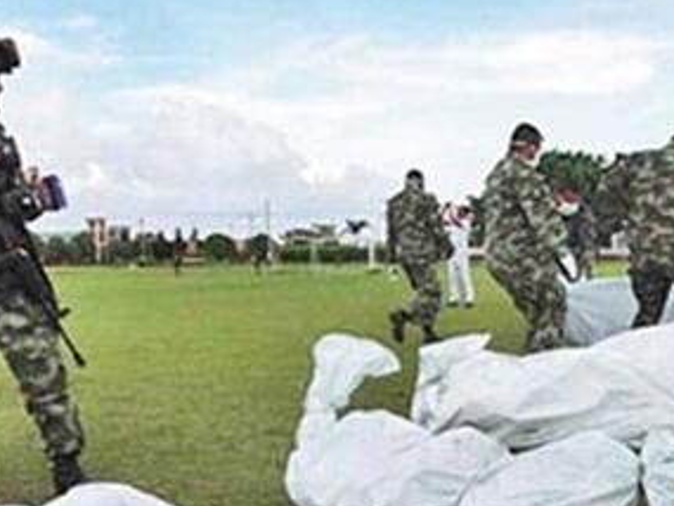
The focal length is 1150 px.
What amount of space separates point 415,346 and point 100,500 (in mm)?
8270

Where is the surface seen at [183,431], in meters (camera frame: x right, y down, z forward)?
(-0.78, 0.92, 6.26)

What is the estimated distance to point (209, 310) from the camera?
1538 cm

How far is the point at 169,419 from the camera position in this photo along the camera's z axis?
6664mm

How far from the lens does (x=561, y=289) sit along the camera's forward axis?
8.65 metres

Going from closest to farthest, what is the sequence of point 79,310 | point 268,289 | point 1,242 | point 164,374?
point 1,242 → point 164,374 → point 79,310 → point 268,289

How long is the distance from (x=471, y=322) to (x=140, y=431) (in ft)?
24.6

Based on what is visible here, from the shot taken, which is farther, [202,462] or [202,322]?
[202,322]

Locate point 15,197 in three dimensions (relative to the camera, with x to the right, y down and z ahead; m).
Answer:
(-1.22, -0.22, 4.69)

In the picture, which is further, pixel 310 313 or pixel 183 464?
pixel 310 313

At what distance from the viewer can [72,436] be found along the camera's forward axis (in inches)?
188

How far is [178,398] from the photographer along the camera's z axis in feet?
24.4

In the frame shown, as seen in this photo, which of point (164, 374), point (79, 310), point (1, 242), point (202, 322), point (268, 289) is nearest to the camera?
point (1, 242)

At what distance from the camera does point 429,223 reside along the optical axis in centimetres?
1164

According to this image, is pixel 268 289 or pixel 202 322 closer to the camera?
pixel 202 322

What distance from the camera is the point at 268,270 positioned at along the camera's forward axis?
31595 mm

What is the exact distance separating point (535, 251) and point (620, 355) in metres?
3.10

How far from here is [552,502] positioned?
373cm

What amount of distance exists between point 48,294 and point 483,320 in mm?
9311

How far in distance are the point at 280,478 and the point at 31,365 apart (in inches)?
42.6

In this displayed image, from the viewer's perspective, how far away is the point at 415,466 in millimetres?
4048

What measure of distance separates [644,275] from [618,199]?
61 cm

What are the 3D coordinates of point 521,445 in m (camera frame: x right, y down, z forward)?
(0.77, 0.80, 4.79)
